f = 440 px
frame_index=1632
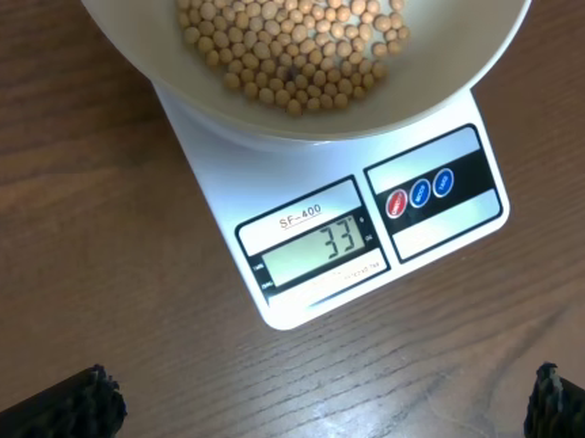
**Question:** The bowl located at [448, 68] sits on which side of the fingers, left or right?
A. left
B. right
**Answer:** B. right

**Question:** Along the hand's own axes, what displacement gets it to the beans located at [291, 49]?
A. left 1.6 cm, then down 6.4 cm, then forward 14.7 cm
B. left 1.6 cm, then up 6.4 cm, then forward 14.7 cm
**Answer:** B. left 1.6 cm, then up 6.4 cm, then forward 14.7 cm

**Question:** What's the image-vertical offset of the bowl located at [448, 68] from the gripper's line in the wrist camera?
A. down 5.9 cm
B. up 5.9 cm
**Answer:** B. up 5.9 cm

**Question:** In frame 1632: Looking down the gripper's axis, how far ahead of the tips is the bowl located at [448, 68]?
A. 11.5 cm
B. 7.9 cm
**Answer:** A. 11.5 cm

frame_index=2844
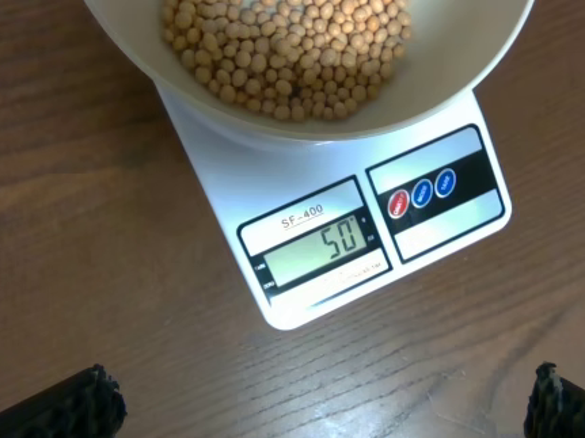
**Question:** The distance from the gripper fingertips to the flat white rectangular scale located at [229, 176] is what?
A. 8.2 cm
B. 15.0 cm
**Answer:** B. 15.0 cm

